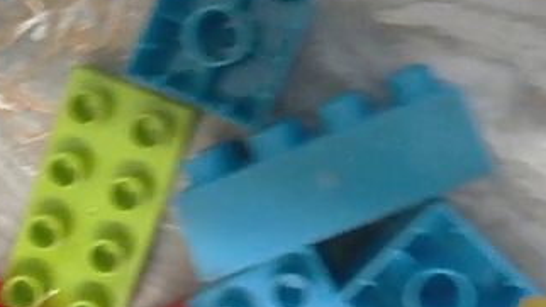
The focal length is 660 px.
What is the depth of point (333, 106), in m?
0.13
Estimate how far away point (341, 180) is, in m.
0.13
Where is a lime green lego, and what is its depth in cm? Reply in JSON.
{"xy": [117, 141], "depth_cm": 15.9}
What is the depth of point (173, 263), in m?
0.17
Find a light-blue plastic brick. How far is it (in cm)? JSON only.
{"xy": [438, 295], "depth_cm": 14.4}
